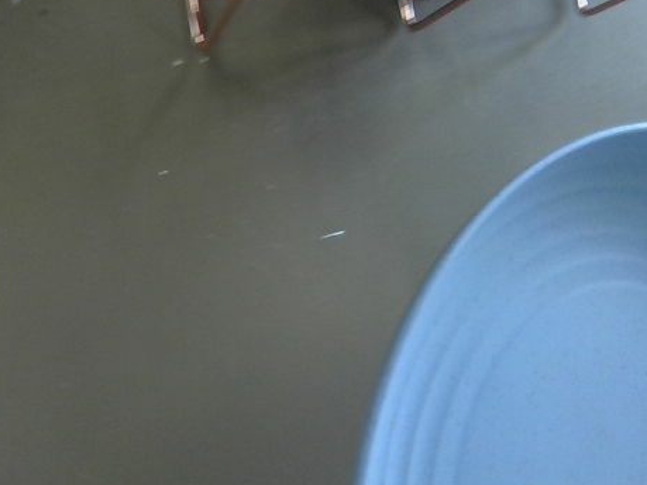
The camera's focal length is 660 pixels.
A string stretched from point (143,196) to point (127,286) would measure 33mm.
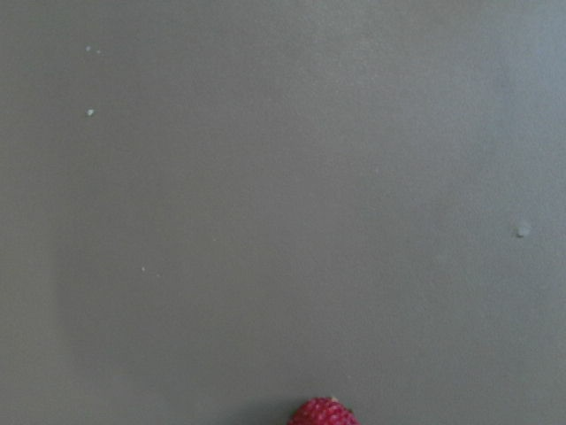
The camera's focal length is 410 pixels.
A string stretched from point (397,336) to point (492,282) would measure 44mm.
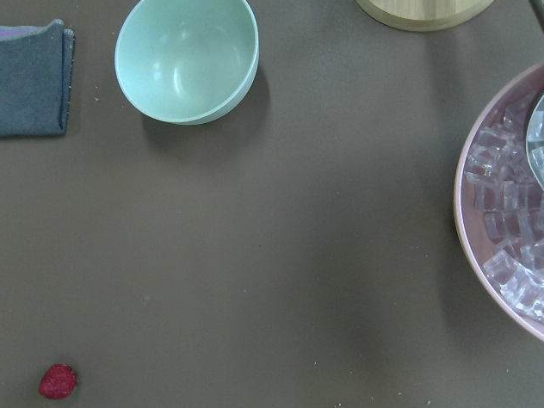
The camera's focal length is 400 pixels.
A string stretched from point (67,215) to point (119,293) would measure 101mm.
